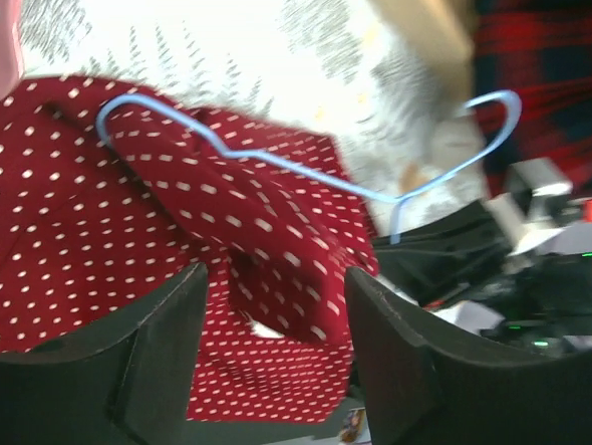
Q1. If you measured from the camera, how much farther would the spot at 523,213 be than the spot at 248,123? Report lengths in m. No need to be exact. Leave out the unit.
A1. 0.05

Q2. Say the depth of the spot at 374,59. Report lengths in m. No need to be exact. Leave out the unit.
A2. 0.40

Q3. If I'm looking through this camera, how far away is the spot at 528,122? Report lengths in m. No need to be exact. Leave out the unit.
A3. 0.40

